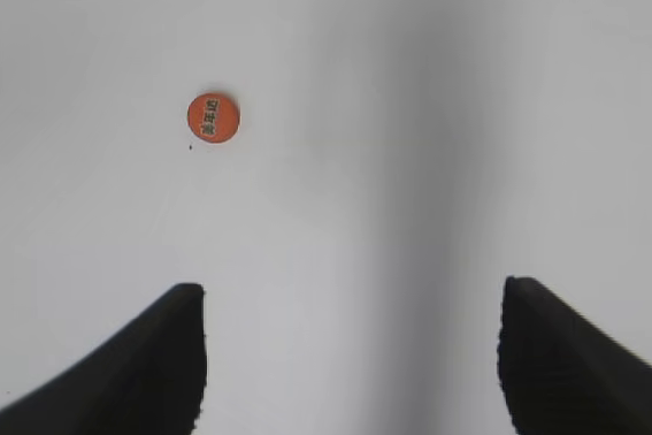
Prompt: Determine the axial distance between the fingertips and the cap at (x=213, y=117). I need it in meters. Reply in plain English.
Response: The cap at (x=213, y=117) lies ahead of the gripper tips, along the gripper axis, by 0.221 m.

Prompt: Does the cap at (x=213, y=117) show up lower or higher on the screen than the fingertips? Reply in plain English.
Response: In the shot, the cap at (x=213, y=117) appears higher than the fingertips.

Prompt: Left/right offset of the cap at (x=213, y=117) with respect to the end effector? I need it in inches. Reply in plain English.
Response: The TCP must translate sideways to align with the cap at (x=213, y=117), by 3.1 in left.

